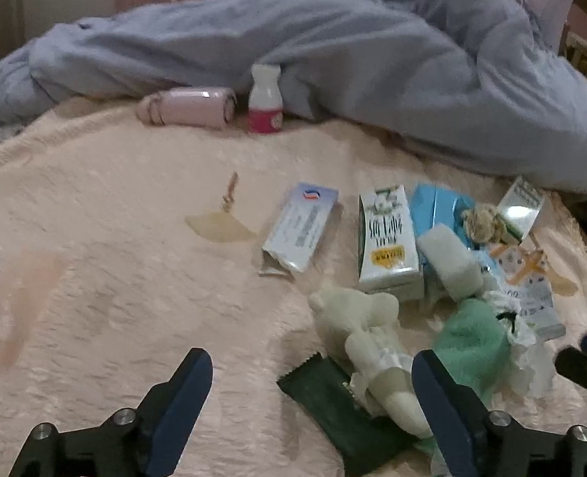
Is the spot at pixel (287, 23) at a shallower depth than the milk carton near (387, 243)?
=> No
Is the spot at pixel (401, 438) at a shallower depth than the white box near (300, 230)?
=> Yes
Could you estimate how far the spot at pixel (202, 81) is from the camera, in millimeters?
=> Somewhere near 450 millimeters.
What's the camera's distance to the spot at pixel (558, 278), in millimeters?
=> Roughly 276 millimeters from the viewpoint.
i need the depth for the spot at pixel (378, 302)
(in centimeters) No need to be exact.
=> Looks like 20 centimeters.
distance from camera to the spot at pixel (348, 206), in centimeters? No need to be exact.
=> Looks like 35 centimeters.
